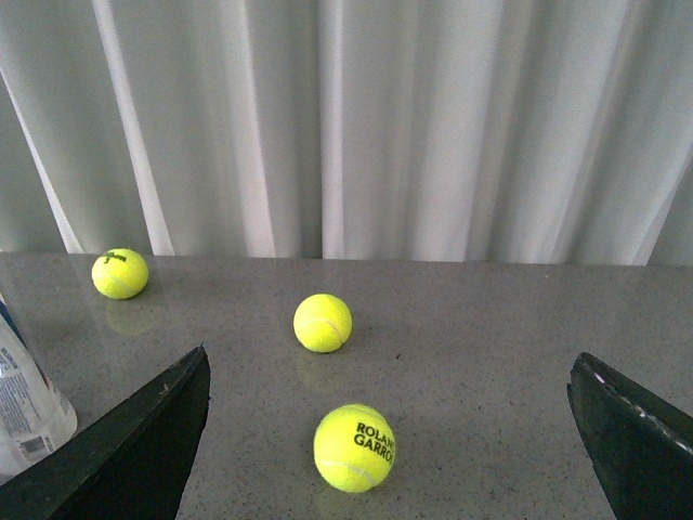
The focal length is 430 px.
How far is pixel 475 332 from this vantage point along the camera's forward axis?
0.55 metres

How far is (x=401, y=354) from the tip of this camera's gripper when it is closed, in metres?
0.42

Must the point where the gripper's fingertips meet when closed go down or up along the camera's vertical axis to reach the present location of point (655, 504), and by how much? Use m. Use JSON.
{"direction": "down", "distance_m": 0.019}

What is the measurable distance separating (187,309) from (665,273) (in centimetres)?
73.5

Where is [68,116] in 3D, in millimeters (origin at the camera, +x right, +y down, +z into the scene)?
(-398, -213, 611)

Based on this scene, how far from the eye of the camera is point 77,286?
2.061ft

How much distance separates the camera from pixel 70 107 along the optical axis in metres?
0.61

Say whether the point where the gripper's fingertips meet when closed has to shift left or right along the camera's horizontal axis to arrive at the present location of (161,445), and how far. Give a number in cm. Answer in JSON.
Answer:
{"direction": "left", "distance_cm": 4.2}

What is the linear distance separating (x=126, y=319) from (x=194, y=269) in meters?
0.14

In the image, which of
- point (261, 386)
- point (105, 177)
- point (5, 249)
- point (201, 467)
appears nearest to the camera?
point (201, 467)

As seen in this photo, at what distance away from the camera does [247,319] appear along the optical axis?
565mm

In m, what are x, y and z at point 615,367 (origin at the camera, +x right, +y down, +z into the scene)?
(0.315, 0.120, 0.501)

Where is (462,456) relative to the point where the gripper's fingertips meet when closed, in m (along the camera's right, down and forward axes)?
(0.098, 0.152, 0.291)

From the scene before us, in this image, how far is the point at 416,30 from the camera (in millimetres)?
561

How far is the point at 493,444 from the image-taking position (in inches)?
15.88

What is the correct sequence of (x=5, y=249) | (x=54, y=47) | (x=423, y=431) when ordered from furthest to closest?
(x=5, y=249) > (x=54, y=47) > (x=423, y=431)

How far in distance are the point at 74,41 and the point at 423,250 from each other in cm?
58.3

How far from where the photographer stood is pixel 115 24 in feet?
1.68

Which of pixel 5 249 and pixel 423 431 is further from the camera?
pixel 5 249

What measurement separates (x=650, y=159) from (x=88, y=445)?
0.77 metres

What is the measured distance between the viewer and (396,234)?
2.403 ft

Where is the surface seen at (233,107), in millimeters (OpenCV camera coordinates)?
(-156, -217, 591)

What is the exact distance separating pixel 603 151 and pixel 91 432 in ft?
2.47

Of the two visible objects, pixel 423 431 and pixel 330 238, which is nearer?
pixel 423 431

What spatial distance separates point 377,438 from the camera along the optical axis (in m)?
0.34

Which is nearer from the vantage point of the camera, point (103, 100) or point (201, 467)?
point (201, 467)
